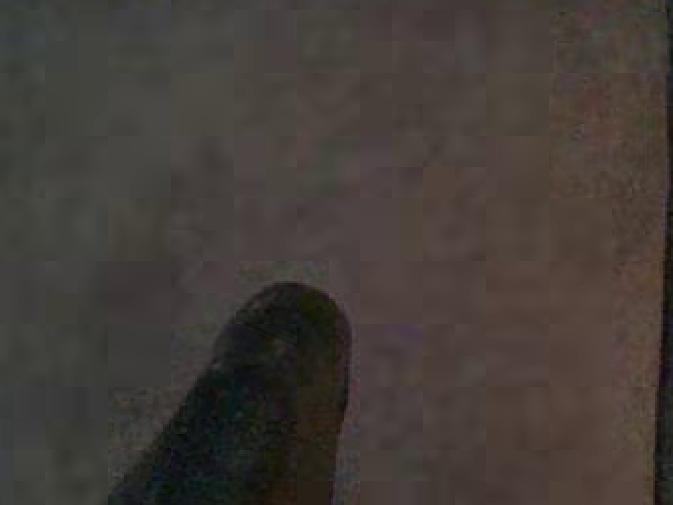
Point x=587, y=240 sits 23 cm from the camera.
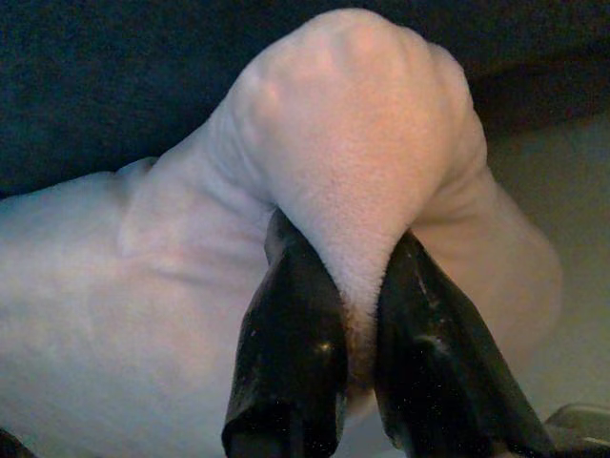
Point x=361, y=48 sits 7 cm from the camera.
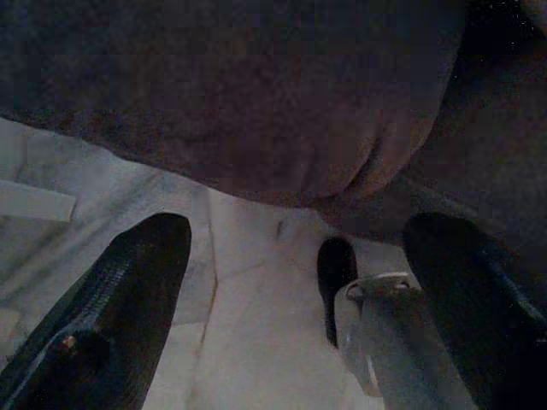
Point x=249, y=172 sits 13 cm from the camera.
